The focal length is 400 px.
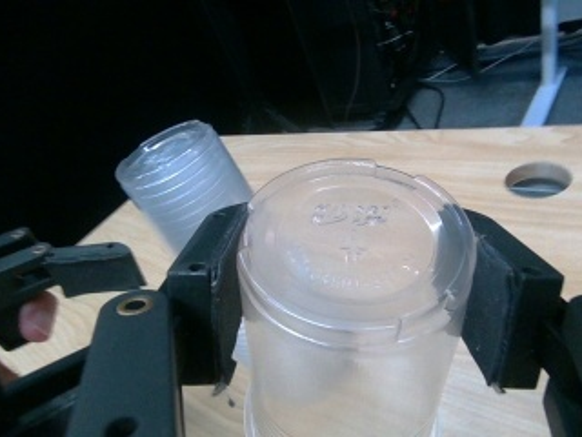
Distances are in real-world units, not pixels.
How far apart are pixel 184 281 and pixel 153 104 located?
4.221 ft

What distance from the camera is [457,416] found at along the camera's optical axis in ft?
0.722

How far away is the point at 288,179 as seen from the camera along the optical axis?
0.285 ft

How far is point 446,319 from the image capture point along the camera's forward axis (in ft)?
0.231

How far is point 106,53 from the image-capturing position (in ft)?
3.546

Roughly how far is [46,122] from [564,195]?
107.2cm

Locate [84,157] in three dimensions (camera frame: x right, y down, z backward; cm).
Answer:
(-54.7, -16.2, -106.6)

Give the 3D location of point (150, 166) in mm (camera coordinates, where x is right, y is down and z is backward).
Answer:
(-63, -23, -180)

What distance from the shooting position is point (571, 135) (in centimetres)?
35.4

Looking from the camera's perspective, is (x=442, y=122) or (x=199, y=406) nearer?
(x=199, y=406)

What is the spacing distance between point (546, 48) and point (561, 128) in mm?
1301

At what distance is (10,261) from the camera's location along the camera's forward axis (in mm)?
178

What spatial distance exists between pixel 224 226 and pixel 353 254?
0.026 m

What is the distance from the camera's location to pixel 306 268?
7.4cm

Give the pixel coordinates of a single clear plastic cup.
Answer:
(357, 274)

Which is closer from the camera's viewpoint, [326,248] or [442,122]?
[326,248]

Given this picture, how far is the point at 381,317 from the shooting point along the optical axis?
2.63 inches

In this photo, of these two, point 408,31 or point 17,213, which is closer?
point 17,213
